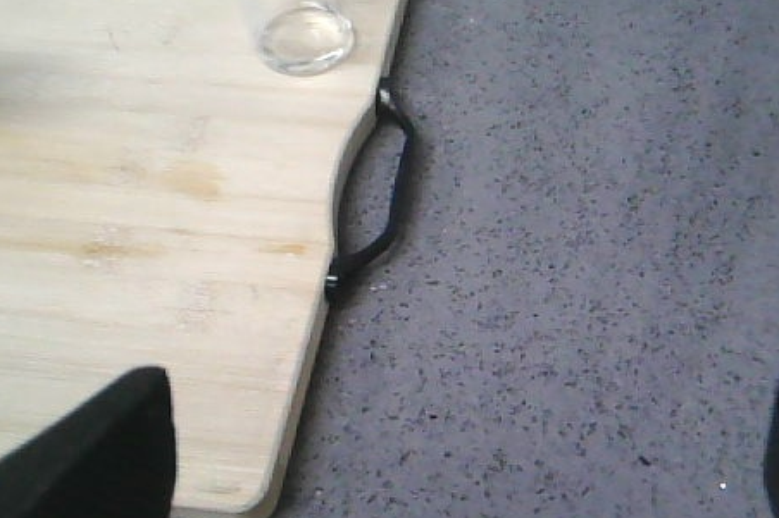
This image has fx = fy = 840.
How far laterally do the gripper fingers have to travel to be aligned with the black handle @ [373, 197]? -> 4.4 cm to the left
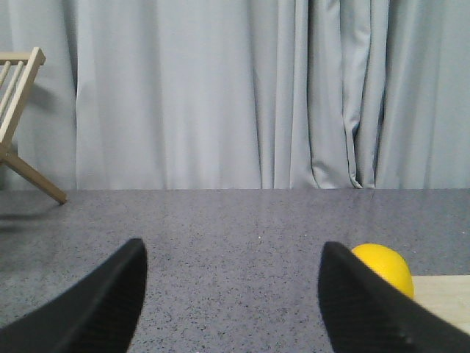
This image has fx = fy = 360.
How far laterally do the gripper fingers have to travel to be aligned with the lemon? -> 14.3 cm to the right
